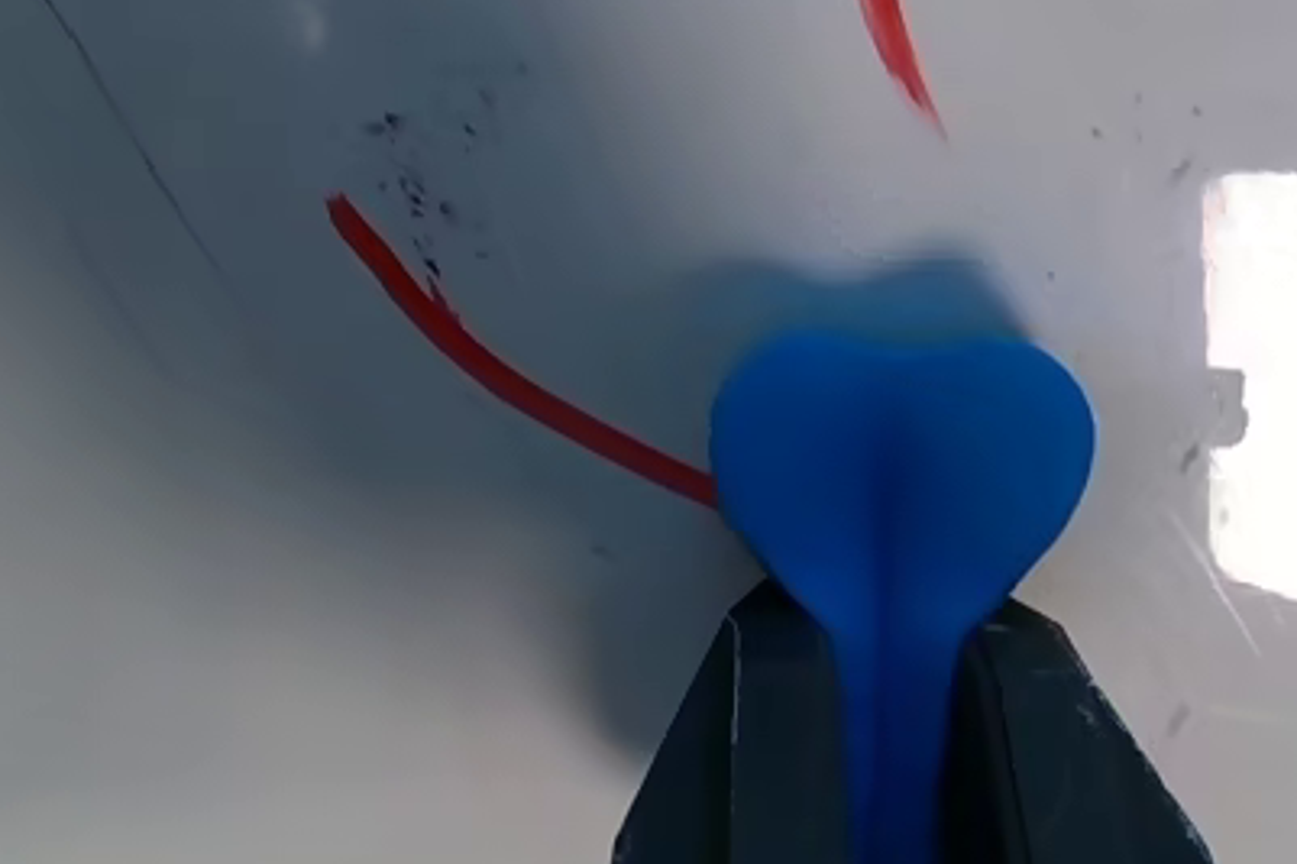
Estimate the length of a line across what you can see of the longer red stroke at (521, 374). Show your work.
Real size ≈ 4.0 cm
Endpoints: (340, 236), (682, 497)
Size in pixels = √((682 − 340)² + (497 − 236)²) = 430 px
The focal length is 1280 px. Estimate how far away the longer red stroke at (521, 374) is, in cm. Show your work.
Depth = focal length × real size ÷ size in pixels = 1280 × 4.0 ÷ 430 = 11.9 cm
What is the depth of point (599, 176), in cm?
11.3
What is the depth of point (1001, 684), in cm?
9.9
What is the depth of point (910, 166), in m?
0.112
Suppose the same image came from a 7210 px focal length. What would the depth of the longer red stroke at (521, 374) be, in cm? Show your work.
Depth = focal length × real size ÷ size in pixels = 7210 × 4.0 ÷ 430 = 67.1 cm
